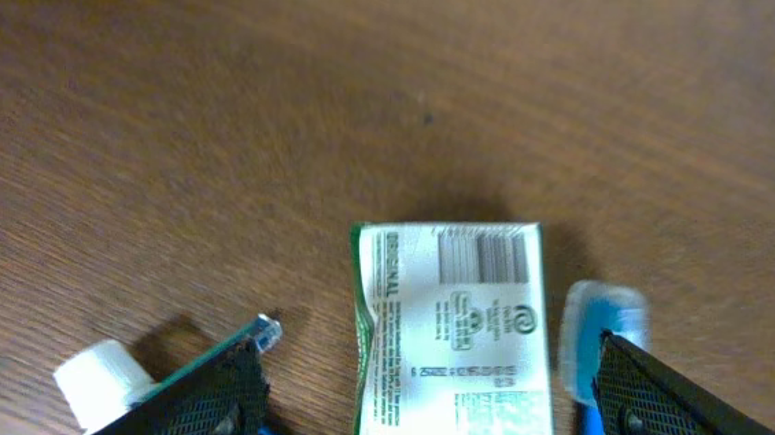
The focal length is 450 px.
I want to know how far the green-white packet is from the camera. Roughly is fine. 12 centimeters
